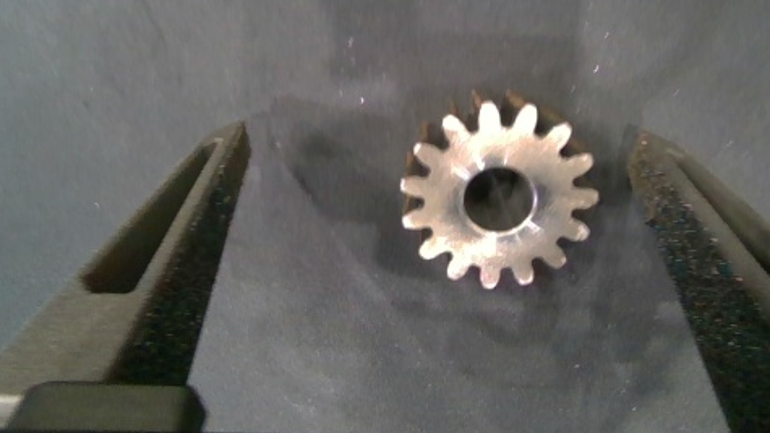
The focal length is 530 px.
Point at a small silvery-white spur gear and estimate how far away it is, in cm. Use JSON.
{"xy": [498, 193], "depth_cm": 13.0}
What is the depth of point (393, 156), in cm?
13.9
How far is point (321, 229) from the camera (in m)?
0.147
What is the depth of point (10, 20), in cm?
13.7
